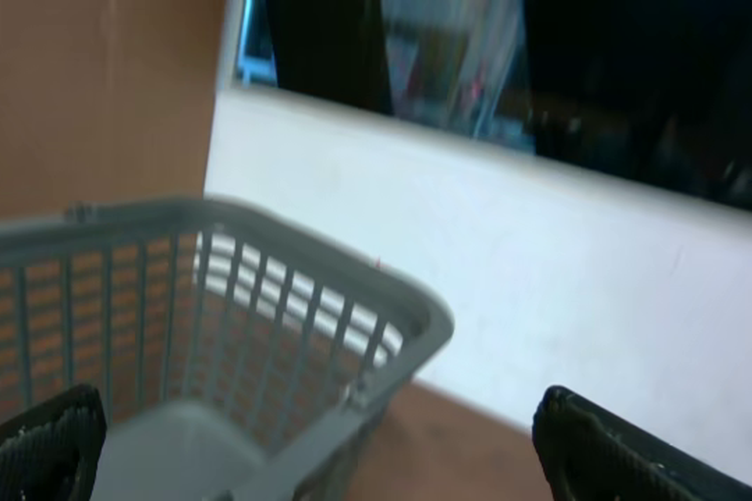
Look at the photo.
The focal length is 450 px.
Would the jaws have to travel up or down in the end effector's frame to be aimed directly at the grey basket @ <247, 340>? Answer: down
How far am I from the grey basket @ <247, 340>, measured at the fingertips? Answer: around 39.0cm
